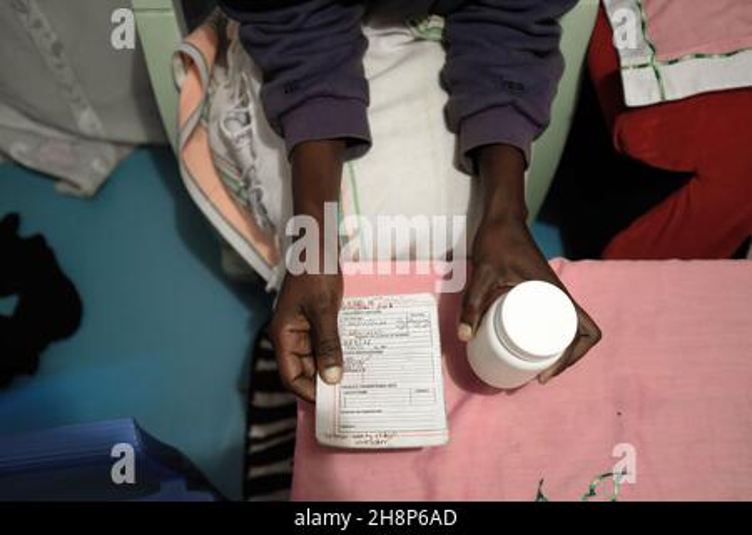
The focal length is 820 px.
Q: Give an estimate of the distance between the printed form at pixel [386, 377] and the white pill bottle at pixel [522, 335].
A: approx. 153mm
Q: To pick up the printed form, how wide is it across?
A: approx. 119mm
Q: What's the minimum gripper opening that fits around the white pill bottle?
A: approx. 73mm
